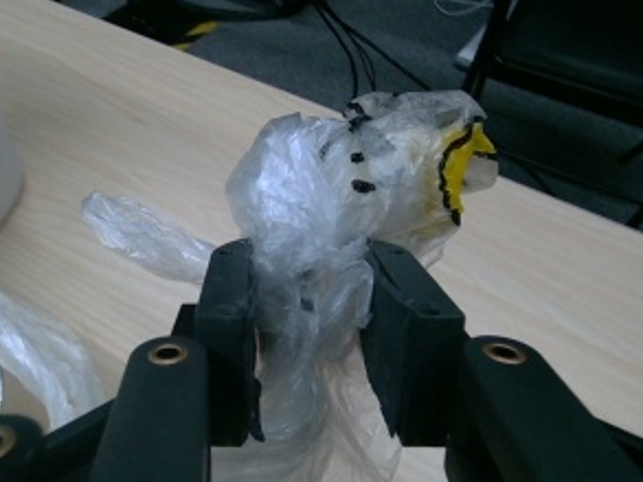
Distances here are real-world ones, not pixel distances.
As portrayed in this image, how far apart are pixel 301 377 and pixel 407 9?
6.426 feet

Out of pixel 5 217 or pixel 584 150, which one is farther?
pixel 584 150

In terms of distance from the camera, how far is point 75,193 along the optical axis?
383mm

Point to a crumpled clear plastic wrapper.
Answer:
(354, 158)

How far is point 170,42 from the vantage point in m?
1.562

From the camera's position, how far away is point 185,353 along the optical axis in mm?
68

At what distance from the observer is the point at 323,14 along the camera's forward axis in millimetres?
1754

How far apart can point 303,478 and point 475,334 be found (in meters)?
0.258

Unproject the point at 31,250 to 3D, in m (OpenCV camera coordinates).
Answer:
(-0.225, 0.008, 0.346)

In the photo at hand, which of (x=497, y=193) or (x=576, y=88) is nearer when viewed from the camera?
(x=497, y=193)

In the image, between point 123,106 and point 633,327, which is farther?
point 123,106

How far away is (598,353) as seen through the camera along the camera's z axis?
0.348 metres

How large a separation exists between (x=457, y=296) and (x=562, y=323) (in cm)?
7.4

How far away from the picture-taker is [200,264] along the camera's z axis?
0.156m

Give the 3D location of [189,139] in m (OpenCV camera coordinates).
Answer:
(-0.124, -0.096, 0.436)

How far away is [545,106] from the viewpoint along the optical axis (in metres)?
1.552

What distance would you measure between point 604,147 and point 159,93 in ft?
4.547

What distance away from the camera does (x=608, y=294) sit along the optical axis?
0.380 m
